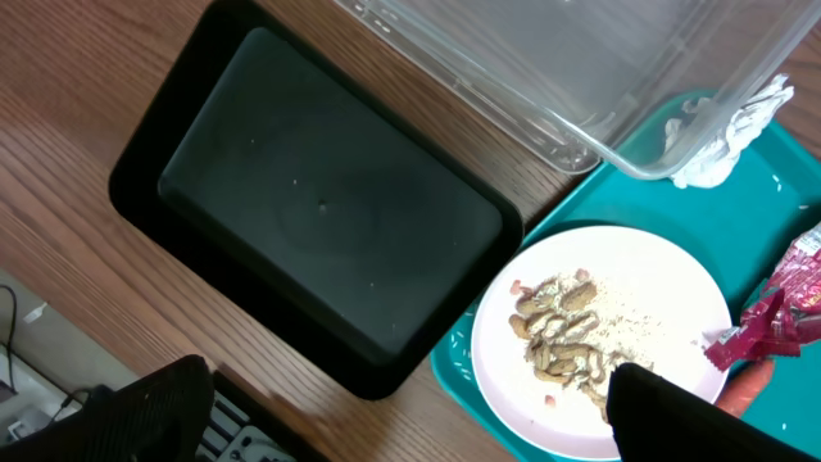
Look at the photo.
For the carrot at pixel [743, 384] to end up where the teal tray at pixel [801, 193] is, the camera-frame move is 3 centimeters to the right, 14 centimeters up and 1 centimeter back.
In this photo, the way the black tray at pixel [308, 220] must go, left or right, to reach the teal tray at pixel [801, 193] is right.
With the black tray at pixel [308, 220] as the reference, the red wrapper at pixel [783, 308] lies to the right in the picture.
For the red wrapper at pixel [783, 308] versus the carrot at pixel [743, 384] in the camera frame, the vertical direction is up.
